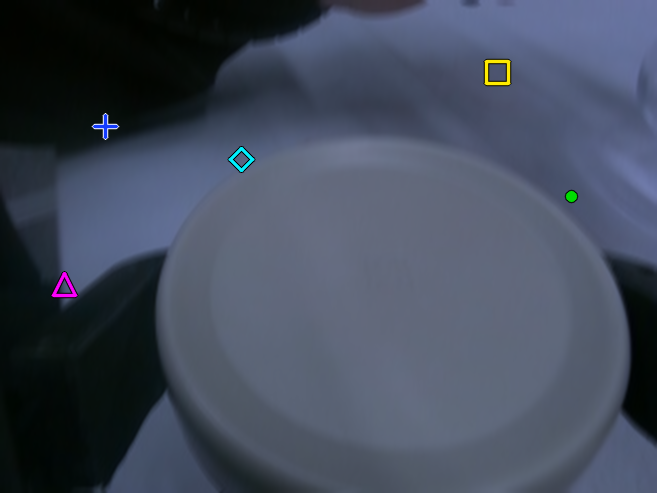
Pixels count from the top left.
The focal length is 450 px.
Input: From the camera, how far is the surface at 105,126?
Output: 0.232 meters
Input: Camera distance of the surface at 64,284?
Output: 0.180 meters
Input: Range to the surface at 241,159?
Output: 0.218 meters
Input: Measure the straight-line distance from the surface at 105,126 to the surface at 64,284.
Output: 0.094 meters
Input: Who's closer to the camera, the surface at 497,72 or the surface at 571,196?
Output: the surface at 571,196
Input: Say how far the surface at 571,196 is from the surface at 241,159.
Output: 0.150 meters
